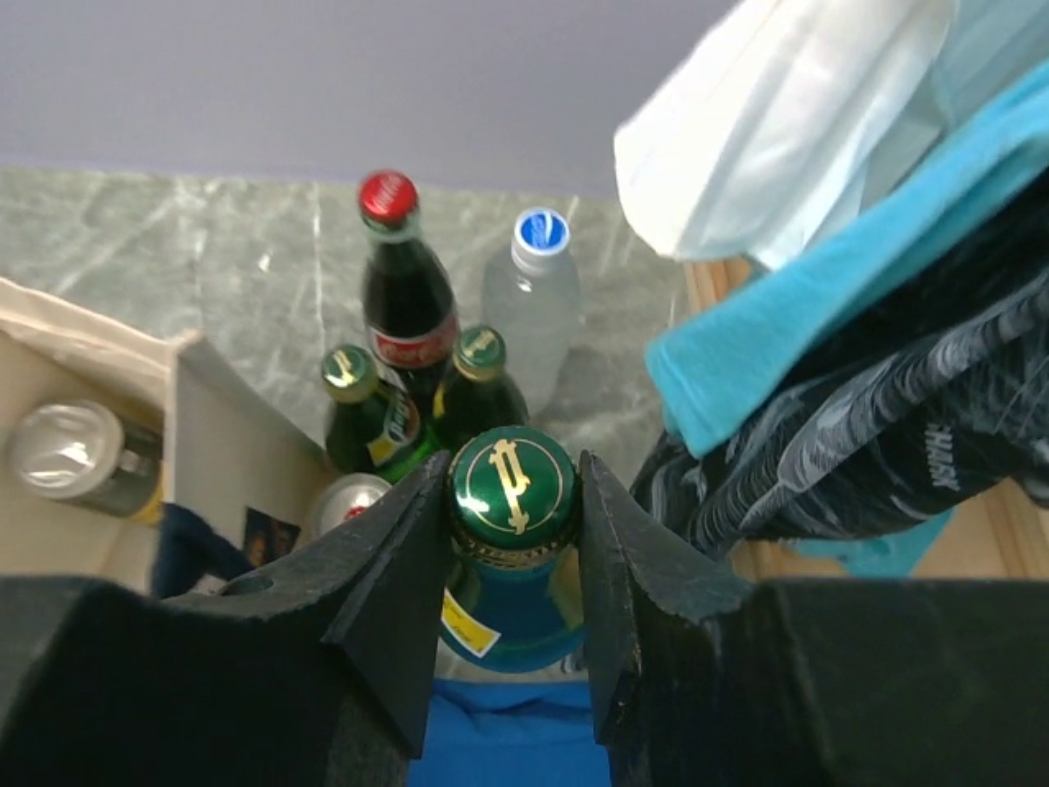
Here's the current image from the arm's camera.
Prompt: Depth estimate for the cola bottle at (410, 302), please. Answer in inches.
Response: Around 14.2in

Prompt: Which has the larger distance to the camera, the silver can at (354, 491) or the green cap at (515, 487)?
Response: The silver can

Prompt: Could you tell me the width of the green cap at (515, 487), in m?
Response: Around 0.024m

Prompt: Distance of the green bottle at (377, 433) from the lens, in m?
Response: Around 0.375m

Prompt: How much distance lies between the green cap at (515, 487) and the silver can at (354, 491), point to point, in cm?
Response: Around 25.3cm

